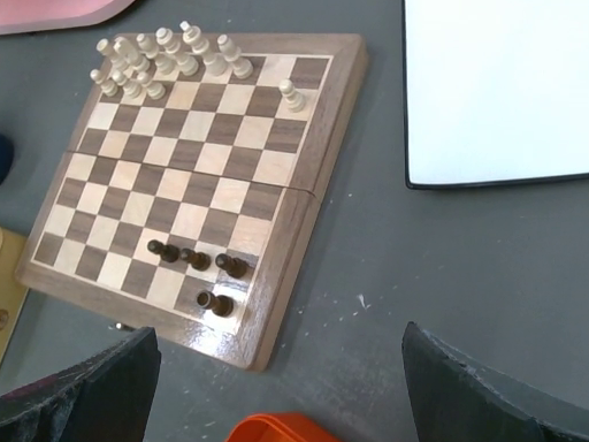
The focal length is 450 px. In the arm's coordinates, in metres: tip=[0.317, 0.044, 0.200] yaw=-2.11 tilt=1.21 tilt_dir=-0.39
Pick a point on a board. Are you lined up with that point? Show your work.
Board: at (209, 168)
Spot straight below the gripper: (379, 382)
Offset right in the image ≈ -0.132 m
Offset up in the image ≈ 0.181 m
Image right, in the arm's axes = (cos(yaw), sin(yaw)) = (cos(-2.11), sin(-2.11)) = (-0.513, -0.858)
Image up, in the arm's axes = (-sin(yaw), cos(yaw)) = (0.858, -0.513)
Move = offset right × image right + offset up × image up = -0.132 × (-0.513, -0.858) + 0.181 × (0.858, -0.513) = (0.223, 0.020) m
New position = tip + move = (0.317, 0.044) + (0.223, 0.020) = (0.540, 0.064) m
Length of the move = √(0.223² + 0.020²) = 0.224 m
Lined up (within 0.02 m)? 0.224 ≥ 0.02, so no
